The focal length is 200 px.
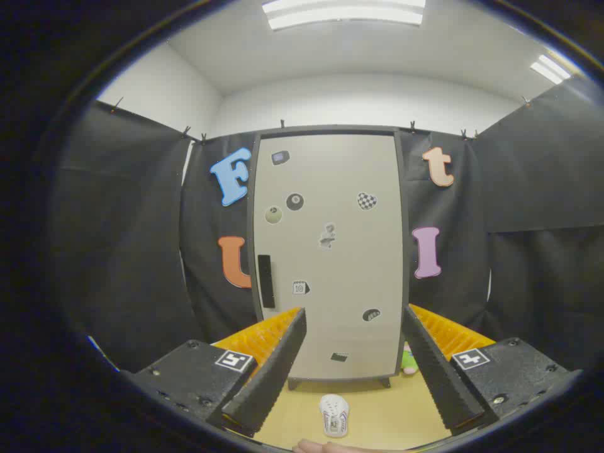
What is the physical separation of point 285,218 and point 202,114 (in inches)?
70.37

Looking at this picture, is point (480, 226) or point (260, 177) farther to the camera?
point (480, 226)

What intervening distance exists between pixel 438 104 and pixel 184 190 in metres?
2.17

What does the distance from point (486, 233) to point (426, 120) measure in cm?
108.5

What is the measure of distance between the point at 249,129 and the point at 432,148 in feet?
4.48

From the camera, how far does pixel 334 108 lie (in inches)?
51.48

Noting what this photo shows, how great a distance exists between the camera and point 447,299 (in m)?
0.95

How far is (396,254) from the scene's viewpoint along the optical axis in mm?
445

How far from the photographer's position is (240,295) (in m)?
1.11

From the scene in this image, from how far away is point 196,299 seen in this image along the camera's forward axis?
1153 millimetres

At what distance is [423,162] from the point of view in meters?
1.03

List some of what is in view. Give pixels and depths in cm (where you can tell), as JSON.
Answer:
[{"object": "white shoe", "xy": [334, 415]}, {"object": "dark vertical handle", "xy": [265, 280], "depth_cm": 49.7}, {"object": "shoe cabinet", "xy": [329, 251], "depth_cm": 48.2}, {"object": "light wooden floor", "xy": [380, 409]}]

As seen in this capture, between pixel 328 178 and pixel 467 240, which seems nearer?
pixel 328 178

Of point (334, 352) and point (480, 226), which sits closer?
point (334, 352)

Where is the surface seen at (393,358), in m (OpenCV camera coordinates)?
(0.235, 0.444, 0.420)

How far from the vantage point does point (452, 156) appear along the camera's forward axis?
937 mm

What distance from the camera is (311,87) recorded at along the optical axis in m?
1.39

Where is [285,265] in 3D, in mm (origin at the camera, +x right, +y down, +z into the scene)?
(-43, 112, 501)
